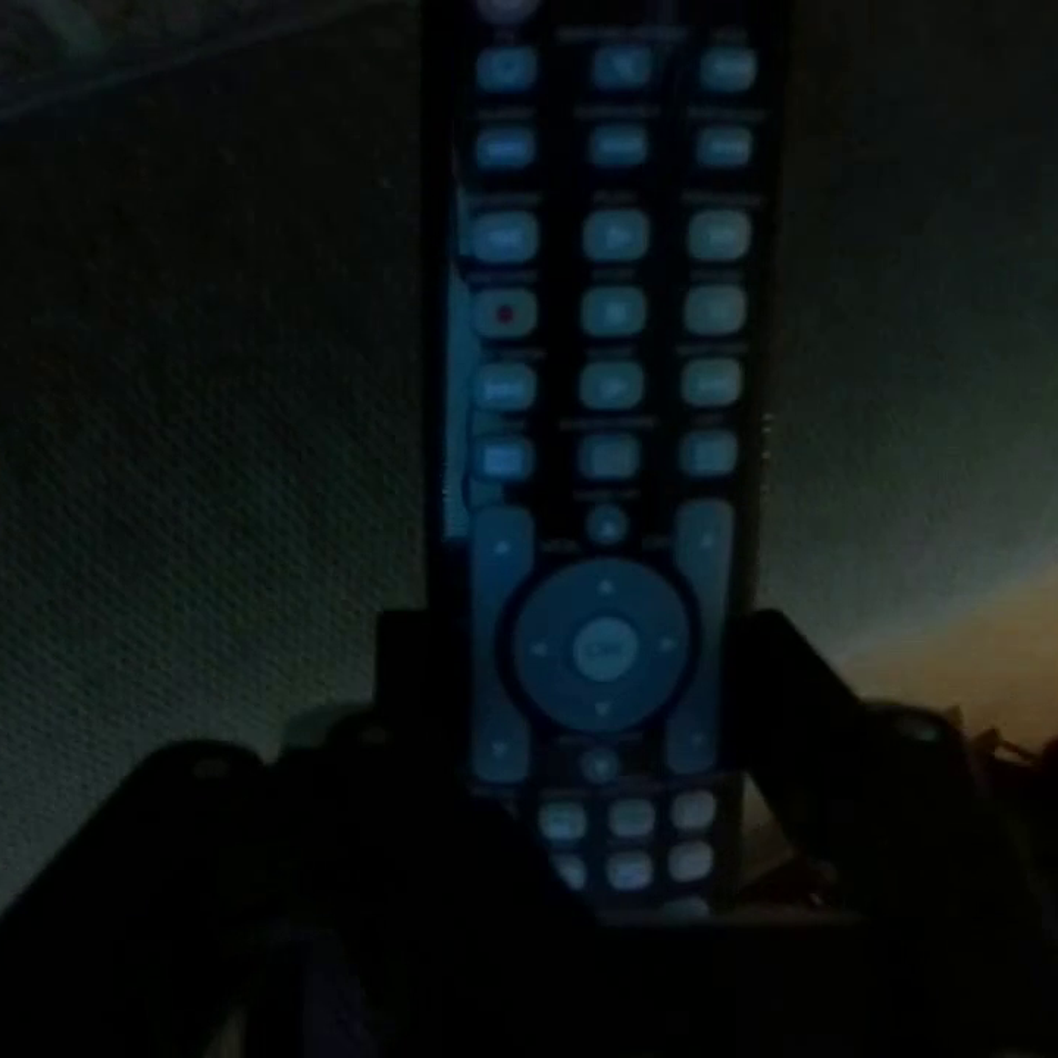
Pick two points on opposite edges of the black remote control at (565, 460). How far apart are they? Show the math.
Physical size: about 4.5 cm
Edge pixels: (434, 460), (760, 460)
Size in the image = 760 - 434 = 326 px
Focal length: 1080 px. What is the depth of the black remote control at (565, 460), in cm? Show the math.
Depth = focal length * physical size / size in the image = 1080 * 4.5 / 326 = 14.9 cm
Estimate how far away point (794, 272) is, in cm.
24.3
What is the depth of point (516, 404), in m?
0.14
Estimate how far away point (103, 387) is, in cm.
22.5
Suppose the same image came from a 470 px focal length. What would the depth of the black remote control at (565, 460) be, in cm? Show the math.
Depth = focal length * physical size / size in the image = 470 * 4.5 / 326 = 6.5 cm
